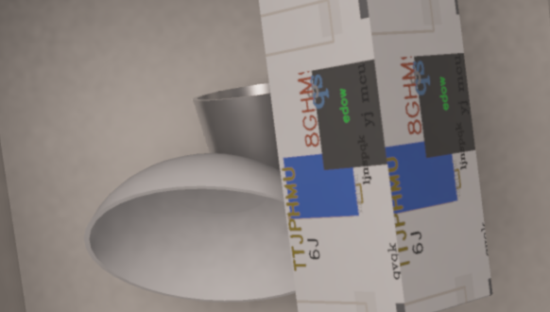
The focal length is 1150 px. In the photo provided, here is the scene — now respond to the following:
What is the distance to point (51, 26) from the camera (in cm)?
80.0

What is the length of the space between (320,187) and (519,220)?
262 millimetres

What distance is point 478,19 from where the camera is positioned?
0.793 m

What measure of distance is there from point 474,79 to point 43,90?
0.298 meters

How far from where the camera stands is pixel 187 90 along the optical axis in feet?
2.626

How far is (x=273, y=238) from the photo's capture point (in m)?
0.713

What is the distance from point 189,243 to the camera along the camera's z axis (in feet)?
2.365

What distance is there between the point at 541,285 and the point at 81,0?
1.232 ft

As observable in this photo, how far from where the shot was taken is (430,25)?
57.9 centimetres

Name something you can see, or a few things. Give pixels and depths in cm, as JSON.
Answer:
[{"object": "bowl", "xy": [197, 230], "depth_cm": 71.9}, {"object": "box", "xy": [373, 132], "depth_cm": 55.5}]

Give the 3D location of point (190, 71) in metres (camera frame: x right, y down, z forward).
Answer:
(-0.058, -0.058, 0.799)

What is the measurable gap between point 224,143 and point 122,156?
0.124 metres

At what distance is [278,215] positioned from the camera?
0.702 m

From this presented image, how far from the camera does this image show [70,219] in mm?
808

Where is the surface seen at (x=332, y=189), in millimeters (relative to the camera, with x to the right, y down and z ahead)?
(29, 17, 579)
